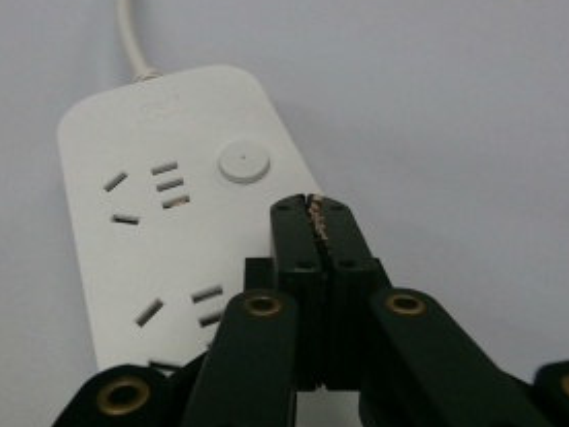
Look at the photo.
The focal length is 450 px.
I need the width of the round button.
a) 31 millimetres
b) 14 millimetres
=> b
Kindly provide the distance between the round button at column 242, row 161 and the power strip at column 153, row 223.
a) 17 millimetres
b) 54 millimetres
c) 95 millimetres
d) 31 millimetres
=> d
So how far away from us is the round button in this picture?
a) 129 millimetres
b) 204 millimetres
c) 320 millimetres
d) 504 millimetres
=> a
